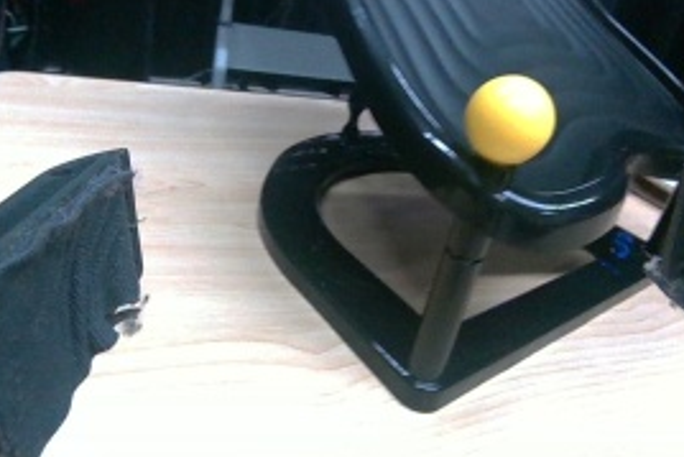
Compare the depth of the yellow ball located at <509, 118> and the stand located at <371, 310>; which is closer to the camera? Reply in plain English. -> That's the yellow ball.
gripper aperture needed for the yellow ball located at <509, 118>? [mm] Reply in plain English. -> Roughly 30mm.
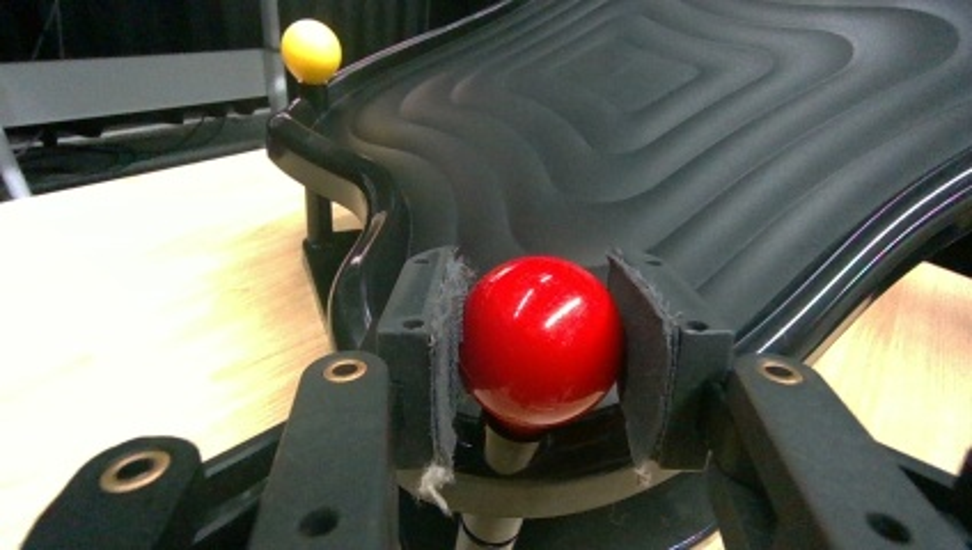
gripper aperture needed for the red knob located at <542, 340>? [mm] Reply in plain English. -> Roughly 28mm.
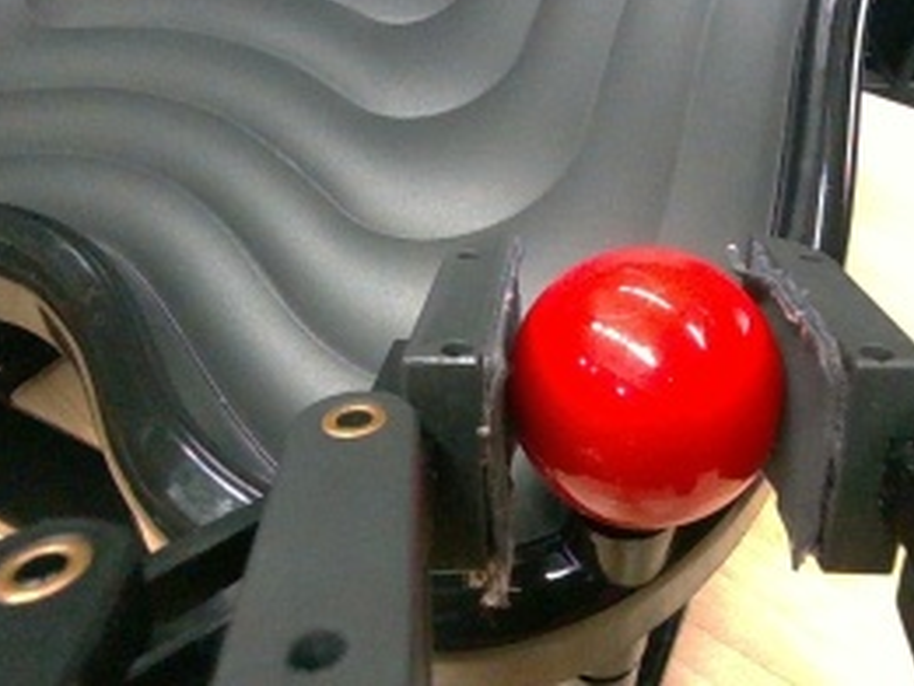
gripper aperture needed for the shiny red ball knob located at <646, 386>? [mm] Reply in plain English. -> Roughly 31mm.
